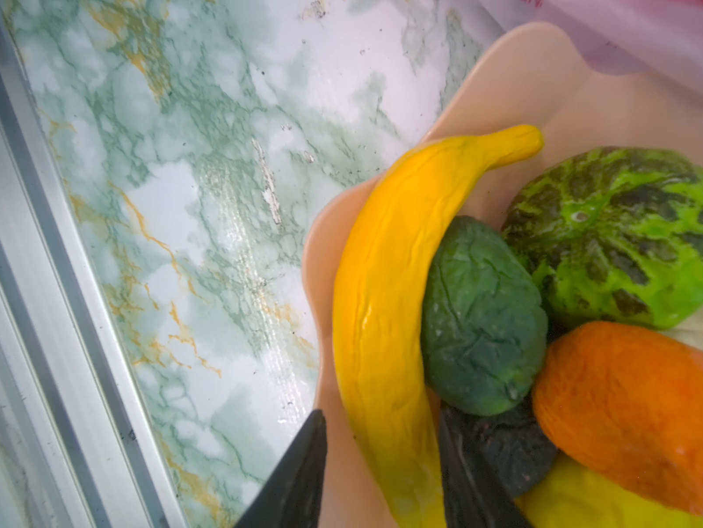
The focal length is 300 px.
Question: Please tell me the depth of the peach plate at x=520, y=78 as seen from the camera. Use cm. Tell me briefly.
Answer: The depth is 10.3 centimetres.

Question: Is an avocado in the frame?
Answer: yes

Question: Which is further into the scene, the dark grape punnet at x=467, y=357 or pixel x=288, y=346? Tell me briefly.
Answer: I don't see any dark grape punnet in this image.

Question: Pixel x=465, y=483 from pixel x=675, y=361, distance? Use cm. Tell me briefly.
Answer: I'd say 7.4 centimetres.

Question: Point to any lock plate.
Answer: This photo doesn't show any lock plate.

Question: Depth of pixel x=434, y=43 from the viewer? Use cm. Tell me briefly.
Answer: Roughly 16.1 centimetres.

